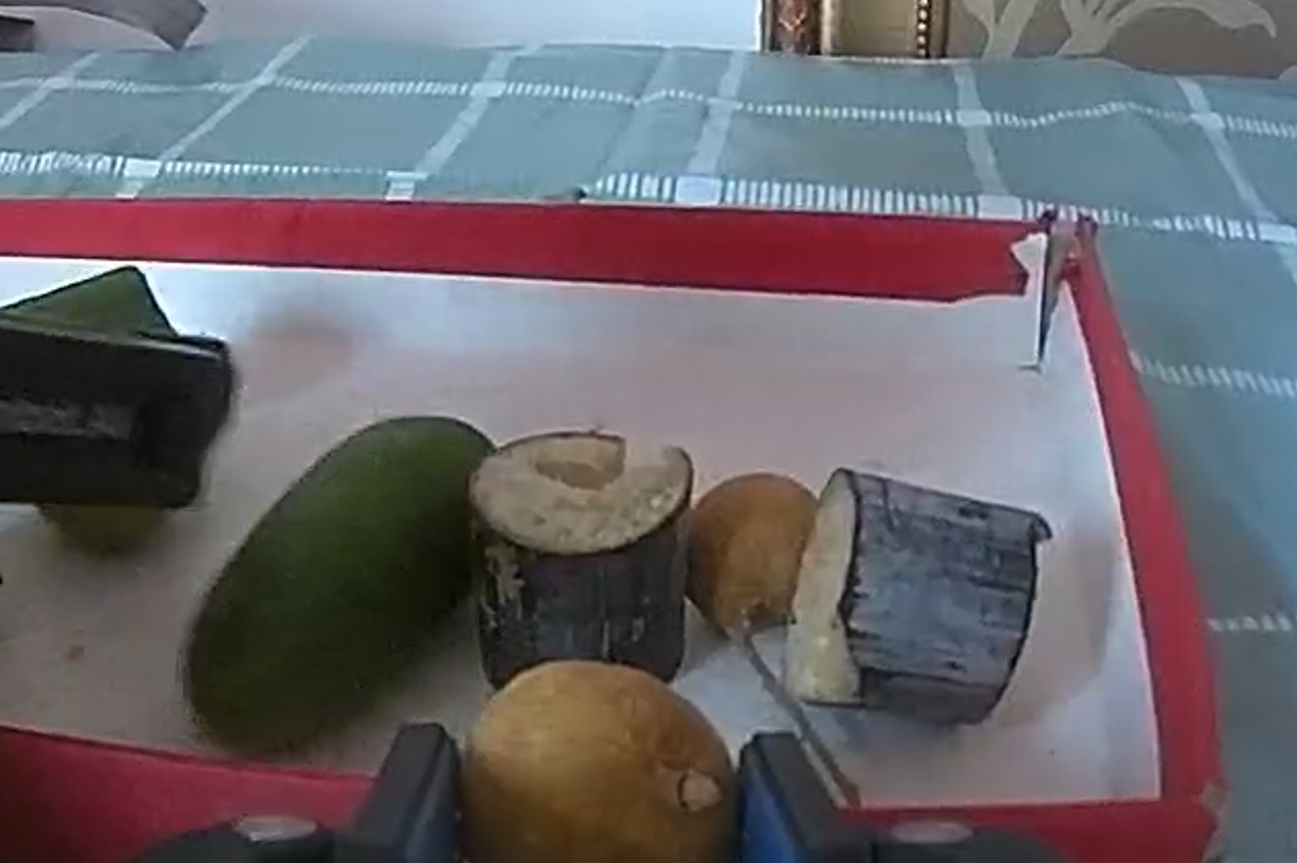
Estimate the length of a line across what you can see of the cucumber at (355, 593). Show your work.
Actual span ≈ 3.4 cm
Edge pixels: (267, 512), (420, 652)
Span in pixels = sqrt((420 - 267)^2 + (652 - 512)^2) = 207 px
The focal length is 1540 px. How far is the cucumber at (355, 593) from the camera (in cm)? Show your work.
Depth = focal length * actual span / span in pixels = 1540 * 3.4 / 207 = 25.3 cm
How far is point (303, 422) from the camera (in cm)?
32.5
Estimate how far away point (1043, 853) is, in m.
0.09
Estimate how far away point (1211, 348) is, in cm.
36.8
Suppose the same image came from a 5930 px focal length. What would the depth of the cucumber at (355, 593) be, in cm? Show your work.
Depth = focal length * actual span / span in pixels = 5930 * 3.4 / 207 = 97.4 cm
